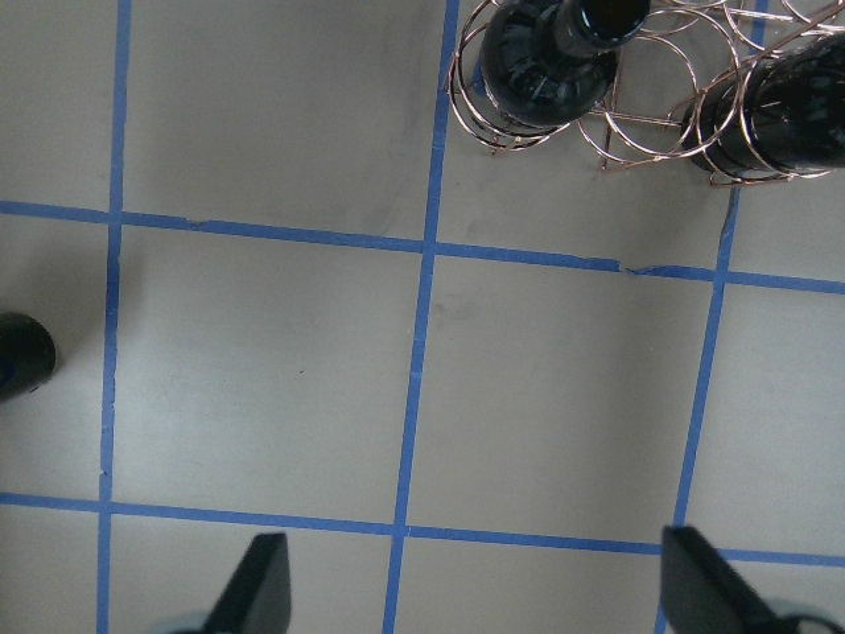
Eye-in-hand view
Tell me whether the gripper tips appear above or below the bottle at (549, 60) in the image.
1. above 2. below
2
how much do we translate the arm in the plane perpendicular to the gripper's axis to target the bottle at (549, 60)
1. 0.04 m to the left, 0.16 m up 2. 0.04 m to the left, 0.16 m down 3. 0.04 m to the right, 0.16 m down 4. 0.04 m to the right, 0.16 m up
4
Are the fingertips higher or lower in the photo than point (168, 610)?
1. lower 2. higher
2
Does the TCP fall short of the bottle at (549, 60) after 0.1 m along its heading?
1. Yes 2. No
1
